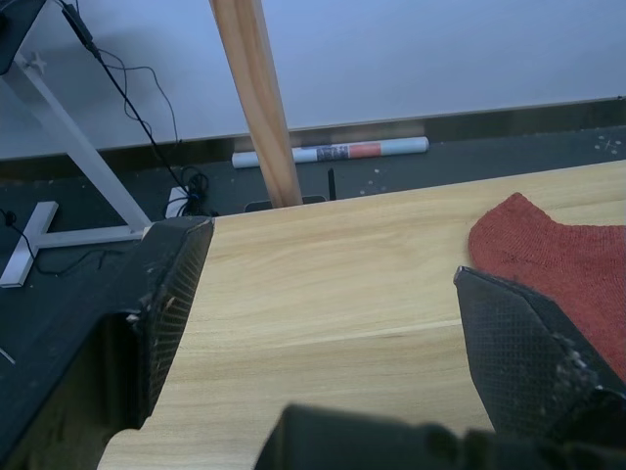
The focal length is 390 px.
Tell me the distance from the camera to the spot at pixel (297,242). Give it in centimetres.
Answer:
roughly 28.3 cm
i need the depth for the spot at pixel (338,380)
Give it in centimetres.
Answer:
roughly 22.2 cm
how much further is the spot at pixel (210,192) than the spot at pixel (461,259) from the cam
Give it in centimetres.
Answer:
roughly 96.3 cm
At what distance from the camera does the spot at pixel (386,354) appear (centimetres)?
Answer:
roughly 22.2 cm
Estimate the camera's range to the spot at pixel (357,152). Give it in centimetres.
Answer:
roughly 114.7 cm
